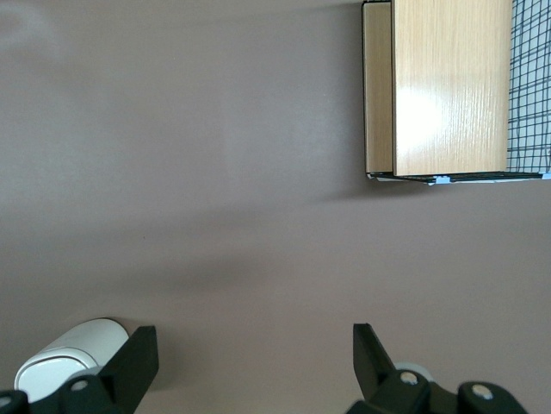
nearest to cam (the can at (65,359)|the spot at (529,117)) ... spot at (529,117)
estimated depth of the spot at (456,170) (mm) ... 458
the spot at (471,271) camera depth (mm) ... 635
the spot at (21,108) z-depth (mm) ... 587
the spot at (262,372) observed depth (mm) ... 653
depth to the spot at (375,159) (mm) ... 589
